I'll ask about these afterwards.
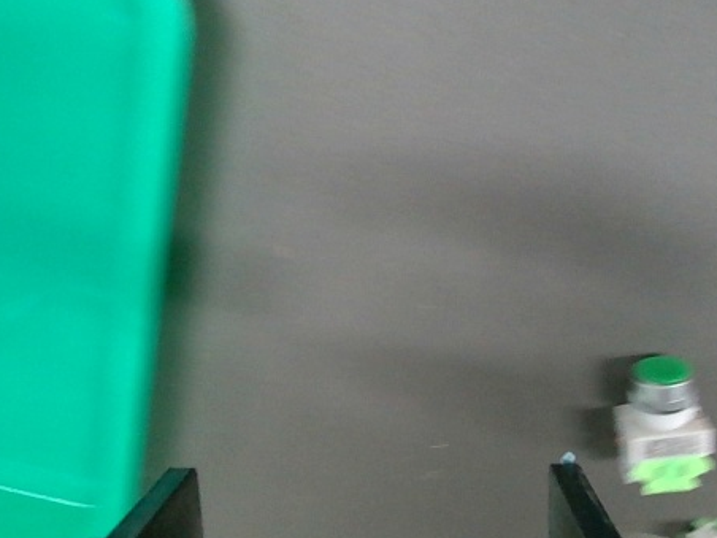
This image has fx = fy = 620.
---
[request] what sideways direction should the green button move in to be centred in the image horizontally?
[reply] left
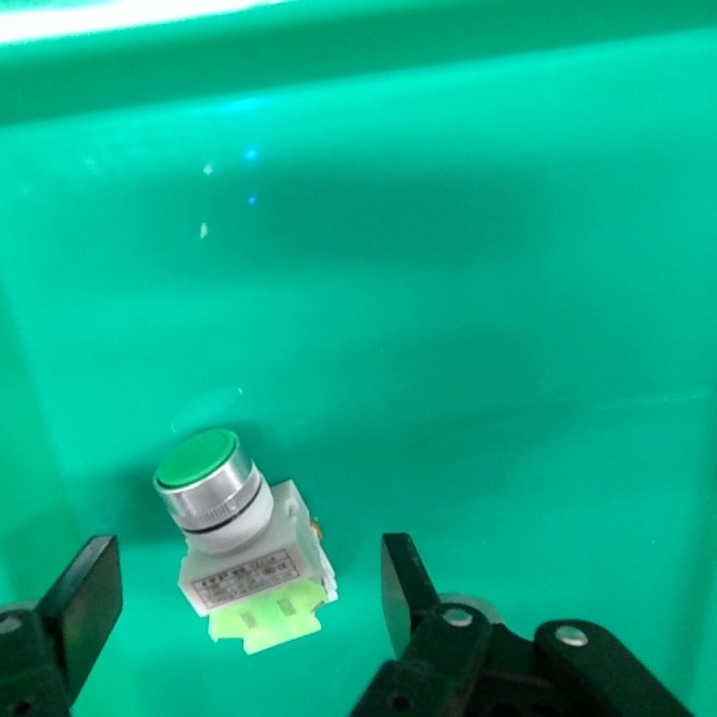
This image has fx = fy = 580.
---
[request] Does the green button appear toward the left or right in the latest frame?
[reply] left
